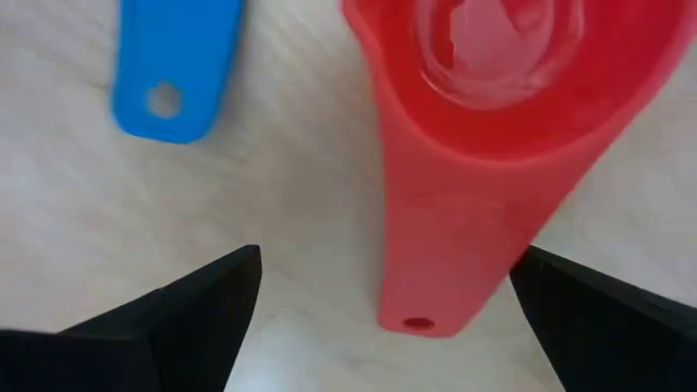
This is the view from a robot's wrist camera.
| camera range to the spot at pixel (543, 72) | 9.3 cm |
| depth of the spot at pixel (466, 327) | 12.8 cm |
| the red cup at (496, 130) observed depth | 9.0 cm |
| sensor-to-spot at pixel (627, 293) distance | 7.1 cm |
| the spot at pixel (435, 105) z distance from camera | 9.2 cm |
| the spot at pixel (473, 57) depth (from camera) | 9.4 cm |
